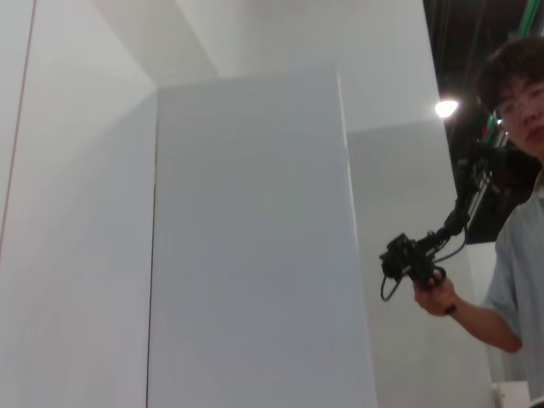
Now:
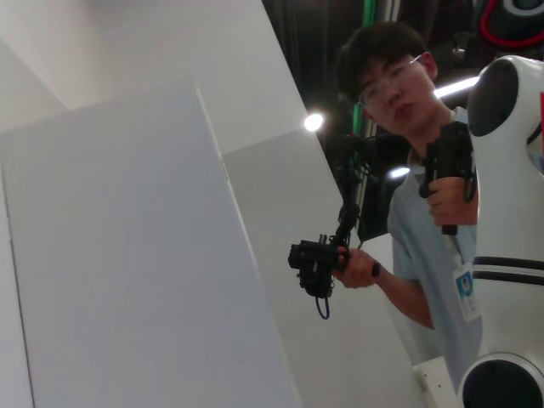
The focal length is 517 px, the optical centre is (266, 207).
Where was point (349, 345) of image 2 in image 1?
[432, 345]
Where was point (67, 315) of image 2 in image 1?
[188, 261]
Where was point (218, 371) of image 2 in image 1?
[305, 342]
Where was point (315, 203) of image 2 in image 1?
[428, 199]
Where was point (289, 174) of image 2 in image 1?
[408, 165]
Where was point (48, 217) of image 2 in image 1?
[187, 173]
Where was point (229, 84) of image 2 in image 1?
[366, 64]
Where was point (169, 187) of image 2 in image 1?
[294, 167]
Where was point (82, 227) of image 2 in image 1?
[213, 188]
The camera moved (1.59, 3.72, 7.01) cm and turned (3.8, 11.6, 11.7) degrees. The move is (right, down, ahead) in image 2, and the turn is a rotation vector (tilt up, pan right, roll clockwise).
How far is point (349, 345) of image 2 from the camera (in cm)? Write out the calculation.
Match in image 1: (432, 345)
Lens distortion: small
Corrected for the turn = (432, 345) rotated by (-3.8, -11.6, -11.7) degrees = (351, 349)
Disparity in y = 349 − 345 = 4 px, too small to triangulate
Depth by eye ≈ 180.4 cm
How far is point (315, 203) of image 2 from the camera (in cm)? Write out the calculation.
Match in image 1: (428, 199)
Lens distortion: small
Corrected for the turn = (428, 199) rotated by (-3.8, -11.6, -11.7) degrees = (318, 212)
Disparity in y = 212 − 203 = 9 px, too small to triangulate
Depth by eye ≈ 200.9 cm
